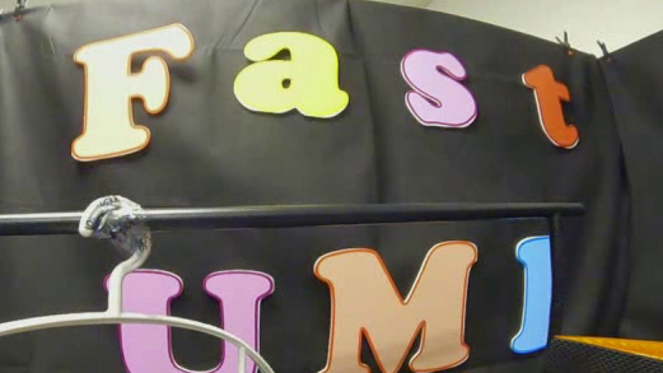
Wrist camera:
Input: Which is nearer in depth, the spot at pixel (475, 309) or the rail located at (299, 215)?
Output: rail located at (299, 215)
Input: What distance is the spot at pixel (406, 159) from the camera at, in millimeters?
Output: 791
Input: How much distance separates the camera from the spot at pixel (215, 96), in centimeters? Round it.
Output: 74
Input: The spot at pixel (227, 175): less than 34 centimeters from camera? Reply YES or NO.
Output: NO
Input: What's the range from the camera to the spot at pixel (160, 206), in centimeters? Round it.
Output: 67
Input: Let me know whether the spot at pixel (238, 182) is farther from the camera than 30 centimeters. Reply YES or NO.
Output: YES
